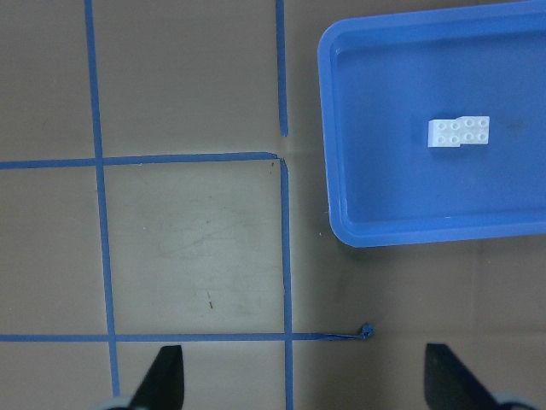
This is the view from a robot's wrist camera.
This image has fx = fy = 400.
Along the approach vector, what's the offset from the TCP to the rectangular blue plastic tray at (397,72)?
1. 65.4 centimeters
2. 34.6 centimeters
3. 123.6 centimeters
2
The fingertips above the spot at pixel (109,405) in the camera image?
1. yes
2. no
1
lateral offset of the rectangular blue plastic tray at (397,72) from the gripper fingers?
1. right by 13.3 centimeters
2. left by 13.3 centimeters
1
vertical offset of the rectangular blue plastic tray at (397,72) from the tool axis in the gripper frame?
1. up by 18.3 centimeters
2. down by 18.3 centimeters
1
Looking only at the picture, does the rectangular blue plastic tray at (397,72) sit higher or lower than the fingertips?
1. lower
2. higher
2
